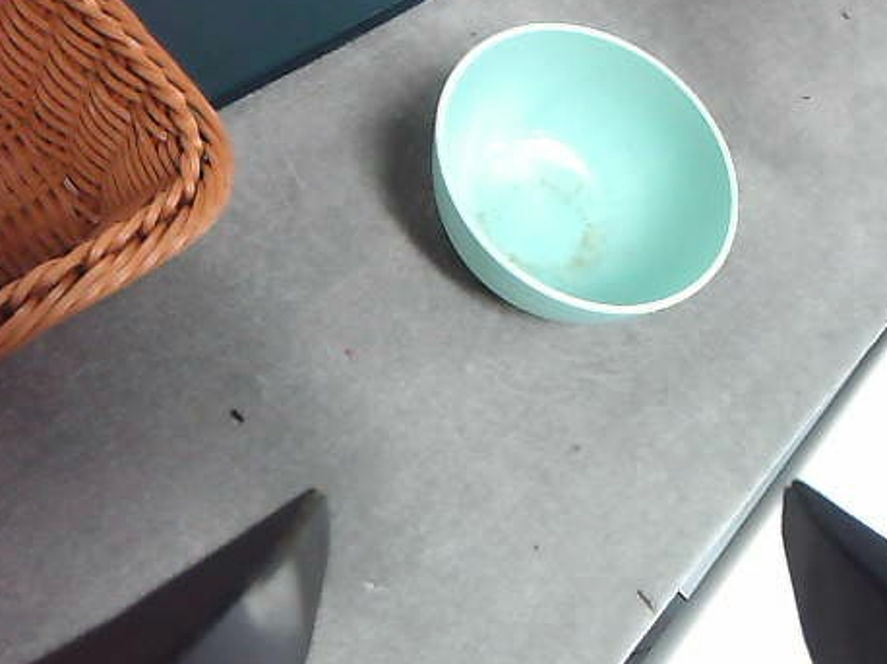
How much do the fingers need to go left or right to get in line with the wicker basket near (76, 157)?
Left 0.160m.
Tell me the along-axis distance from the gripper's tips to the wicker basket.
0.184m.
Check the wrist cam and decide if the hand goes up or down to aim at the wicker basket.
Up.
